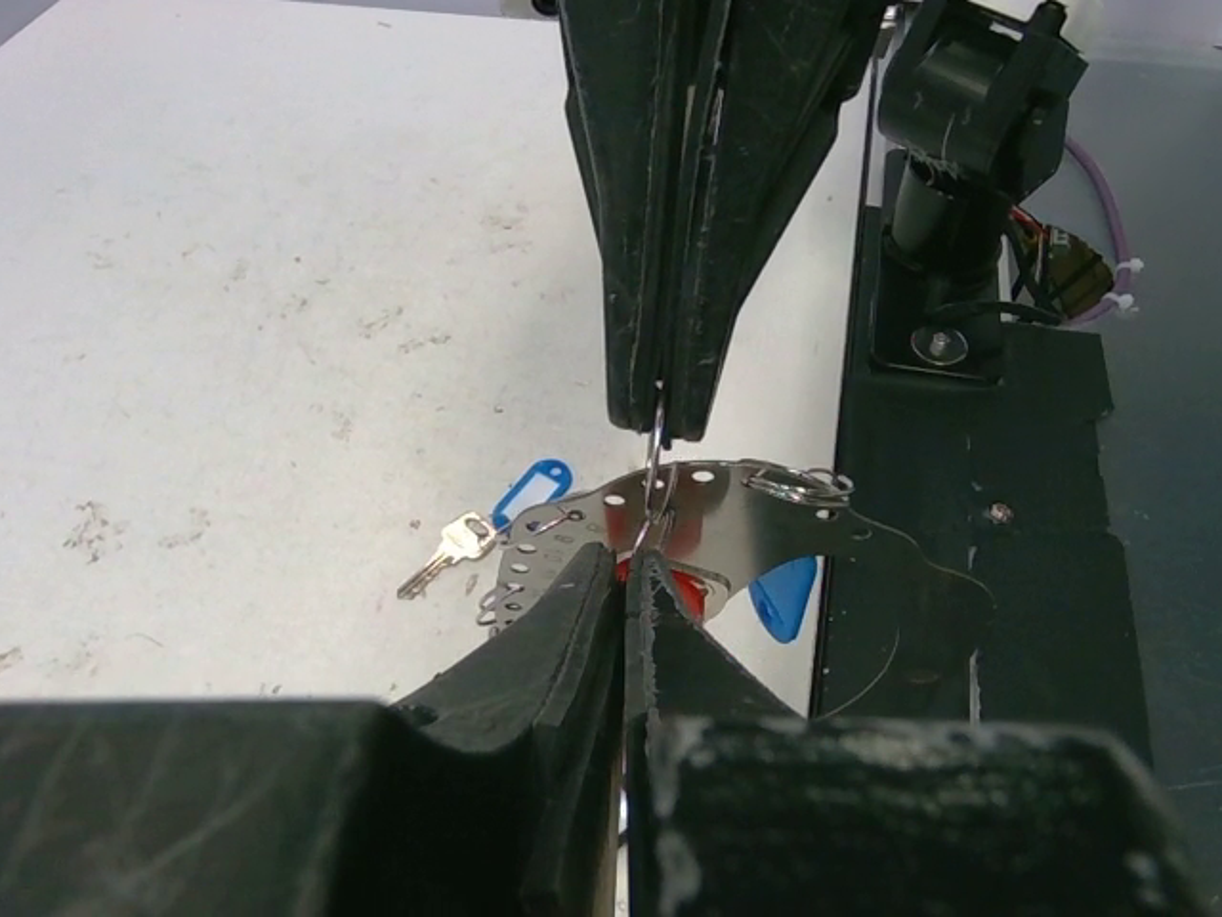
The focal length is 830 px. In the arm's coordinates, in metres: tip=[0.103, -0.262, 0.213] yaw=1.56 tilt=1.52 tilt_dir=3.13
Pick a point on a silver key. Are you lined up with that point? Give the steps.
Silver key: pixel (468, 533)
Where the gripper would land, going straight down: (642, 834)
Gap right in the image ≈ -0.083 m
Gap up in the image ≈ 0.132 m
Image right, in the arm's axes = (cos(yaw), sin(yaw)) = (cos(1.56), sin(1.56)) = (0.011, 1.000)
Image up, in the arm's axes = (-sin(yaw), cos(yaw)) = (-1.000, 0.011)
Move = gap right * image right + gap up * image up = -0.083 * (0.011, 1.000) + 0.132 * (-1.000, 0.011) = (-0.133, -0.082) m
New position = tip + move = (0.103, -0.262) + (-0.133, -0.082) = (-0.030, -0.344) m
Distance to move = sqrt((-0.133)^2 + (-0.082)^2) = 0.156 m
Lined up (within 0.02 m)? 0.156 >= 0.02, so no
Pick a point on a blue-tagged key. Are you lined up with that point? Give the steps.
Blue-tagged key: pixel (552, 469)
Where the gripper would land, going straight down: (642, 834)
Gap right in the image ≈ -0.047 m
Gap up in the image ≈ 0.171 m
Image right, in the arm's axes = (cos(yaw), sin(yaw)) = (cos(1.56), sin(1.56)) = (0.011, 1.000)
Image up, in the arm's axes = (-sin(yaw), cos(yaw)) = (-1.000, 0.011)
Move = gap right * image right + gap up * image up = -0.047 * (0.011, 1.000) + 0.171 * (-1.000, 0.011) = (-0.172, -0.045) m
New position = tip + move = (0.103, -0.262) + (-0.172, -0.045) = (-0.069, -0.307) m
Distance to move = sqrt((-0.172)^2 + (-0.045)^2) = 0.178 m
Lined up (within 0.02 m)? 0.178 >= 0.02, so no
